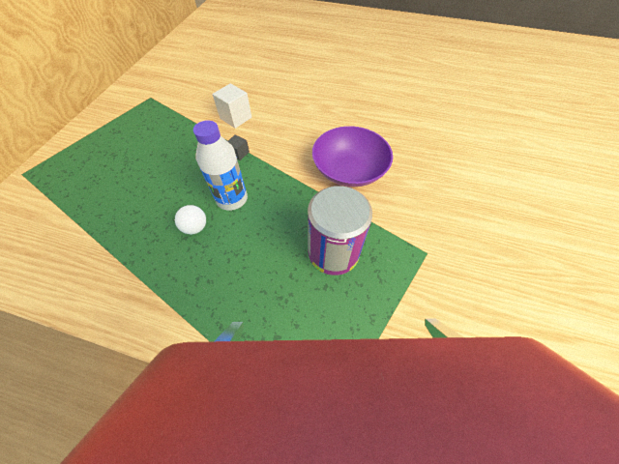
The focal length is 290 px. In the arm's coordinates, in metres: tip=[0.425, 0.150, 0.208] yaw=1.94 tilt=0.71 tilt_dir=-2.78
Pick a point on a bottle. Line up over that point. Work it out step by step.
Bottle: at (220, 166)
Spot straight below the gripper: (320, 369)
Gap right in the image: about -0.128 m
Gap up in the image: about 0.235 m
Image right, in the arm's axes = (cos(yaw), sin(yaw)) = (cos(1.94), sin(1.94)) = (-0.361, 0.933)
Image up, in the arm's axes = (-sin(yaw), cos(yaw)) = (-0.933, -0.361)
Move = gap right * image right + gap up * image up = -0.128 * (-0.361, 0.933) + 0.235 * (-0.933, -0.361) = (-0.173, -0.204) m
Goal = tip + move = (0.425, 0.150) + (-0.173, -0.204) = (0.252, -0.054) m
Length of the move = sqrt((-0.173)^2 + (-0.204)^2) = 0.267 m
Already lined up (within 0.02 m)? 0.267 >= 0.02, so no
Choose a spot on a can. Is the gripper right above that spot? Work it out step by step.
Can: at (338, 228)
Spot straight below the gripper: (320, 369)
Gap right in the image: about 0.019 m
Gap up in the image: about 0.128 m
Image right, in the arm's axes = (cos(yaw), sin(yaw)) = (cos(1.94), sin(1.94)) = (-0.361, 0.933)
Image up, in the arm's axes = (-sin(yaw), cos(yaw)) = (-0.933, -0.361)
Move = gap right * image right + gap up * image up = 0.019 * (-0.361, 0.933) + 0.128 * (-0.933, -0.361) = (-0.126, -0.028) m
Goal = tip + move = (0.425, 0.150) + (-0.126, -0.028) = (0.299, 0.122) m
Length of the move = sqrt((-0.126)^2 + (-0.028)^2) = 0.129 m
Lined up (within 0.02 m)? 0.129 >= 0.02, so no
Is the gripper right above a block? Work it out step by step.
Block: at (239, 146)
Spot straight below the gripper: (320, 369)
Gap right in the image: about -0.130 m
Gap up in the image: about 0.349 m
Image right, in the arm's axes = (cos(yaw), sin(yaw)) = (cos(1.94), sin(1.94)) = (-0.361, 0.933)
Image up, in the arm's axes = (-sin(yaw), cos(yaw)) = (-0.933, -0.361)
Move = gap right * image right + gap up * image up = -0.130 * (-0.361, 0.933) + 0.349 * (-0.933, -0.361) = (-0.279, -0.247) m
Goal = tip + move = (0.425, 0.150) + (-0.279, -0.247) = (0.146, -0.097) m
Length of the move = sqrt((-0.279)^2 + (-0.247)^2) = 0.373 m
Lined up (within 0.02 m)? 0.373 >= 0.02, so no
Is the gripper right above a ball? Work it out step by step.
Ball: at (191, 219)
Spot straight below the gripper: (320, 369)
Gap right in the image: about -0.177 m
Gap up in the image: about 0.190 m
Image right, in the arm's axes = (cos(yaw), sin(yaw)) = (cos(1.94), sin(1.94)) = (-0.361, 0.933)
Image up, in the arm's axes = (-sin(yaw), cos(yaw)) = (-0.933, -0.361)
Move = gap right * image right + gap up * image up = -0.177 * (-0.361, 0.933) + 0.190 * (-0.933, -0.361) = (-0.113, -0.234) m
Goal = tip + move = (0.425, 0.150) + (-0.113, -0.234) = (0.312, -0.084) m
Length of the move = sqrt((-0.113)^2 + (-0.234)^2) = 0.260 m
Lined up (within 0.02 m)? 0.260 >= 0.02, so no
